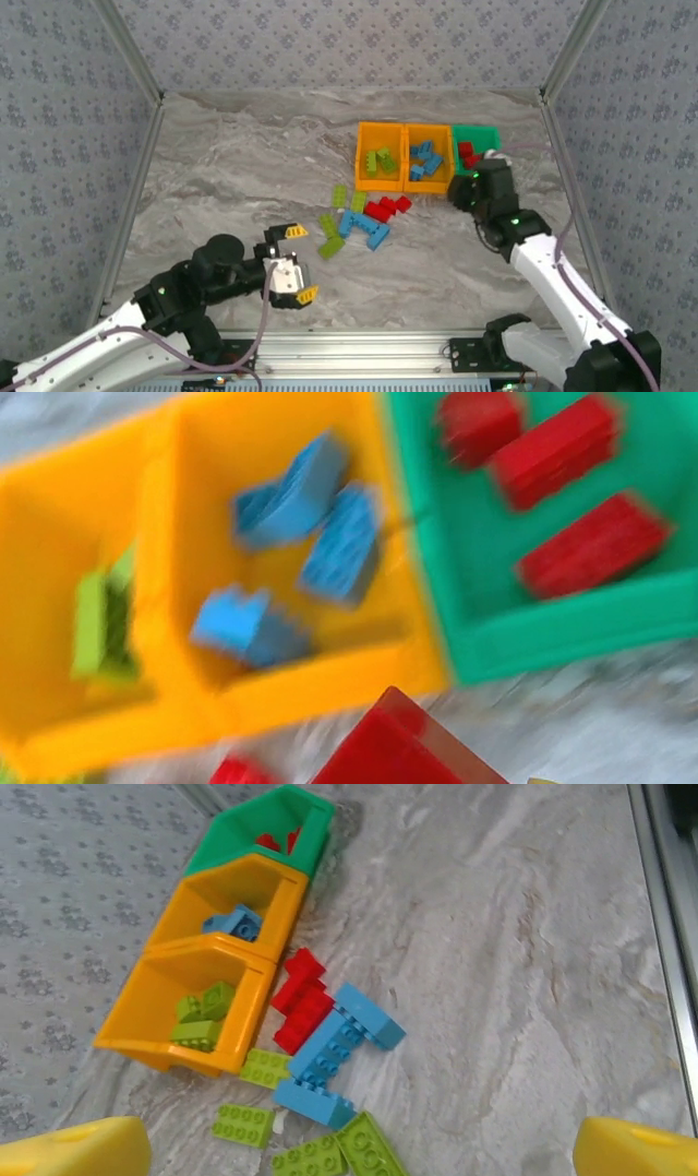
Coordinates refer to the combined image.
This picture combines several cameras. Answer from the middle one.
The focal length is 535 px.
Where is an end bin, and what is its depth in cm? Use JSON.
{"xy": [100, 746], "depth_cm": 26.9}
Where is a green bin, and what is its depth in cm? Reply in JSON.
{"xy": [569, 637], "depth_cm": 21.9}
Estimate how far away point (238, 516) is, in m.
0.314
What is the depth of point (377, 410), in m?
0.240
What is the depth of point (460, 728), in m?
0.256
